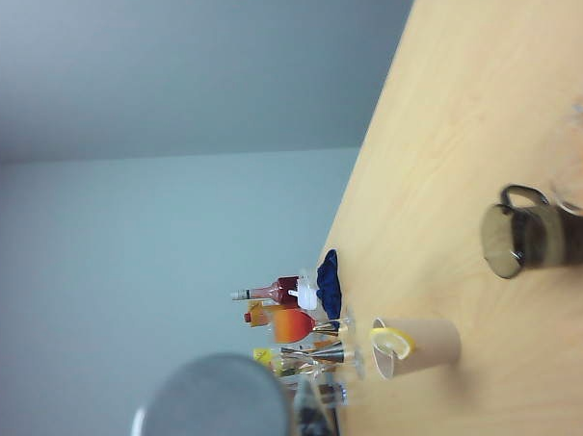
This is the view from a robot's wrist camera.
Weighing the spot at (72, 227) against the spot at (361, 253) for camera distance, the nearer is the spot at (361, 253).
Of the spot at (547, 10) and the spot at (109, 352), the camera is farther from the spot at (109, 352).
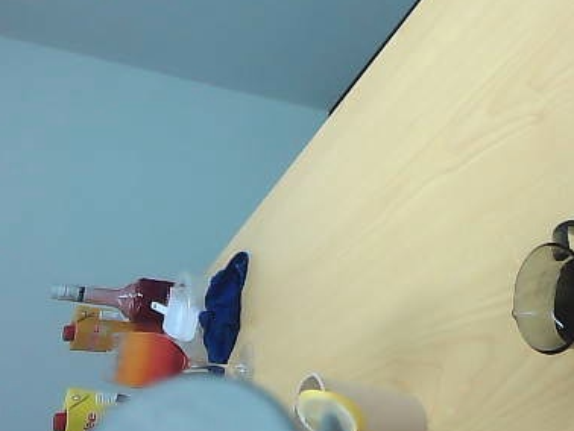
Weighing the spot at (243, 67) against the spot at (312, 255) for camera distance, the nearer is the spot at (312, 255).
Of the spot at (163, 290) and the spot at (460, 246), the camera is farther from the spot at (163, 290).
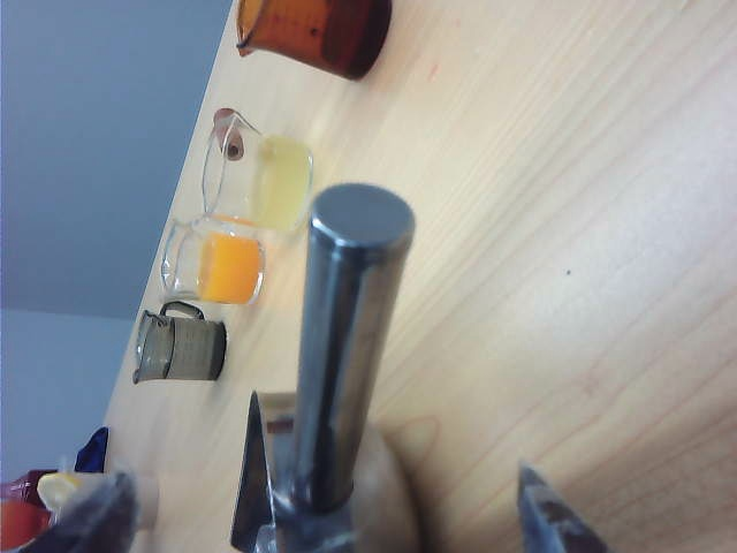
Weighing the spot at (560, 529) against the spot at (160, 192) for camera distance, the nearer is the spot at (560, 529).
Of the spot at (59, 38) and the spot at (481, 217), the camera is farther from the spot at (59, 38).
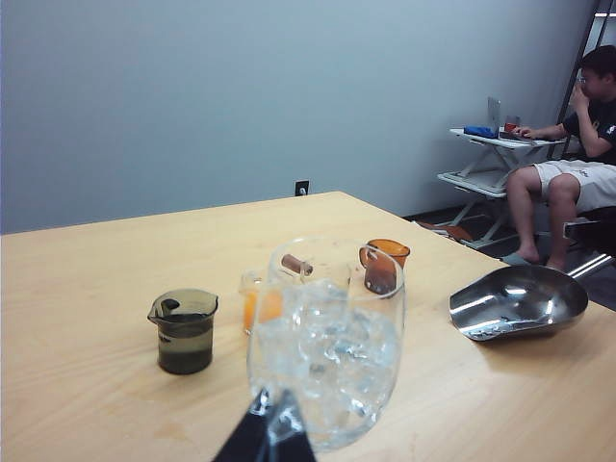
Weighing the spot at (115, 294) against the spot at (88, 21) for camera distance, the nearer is the spot at (115, 294).
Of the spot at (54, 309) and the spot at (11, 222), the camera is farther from the spot at (11, 222).
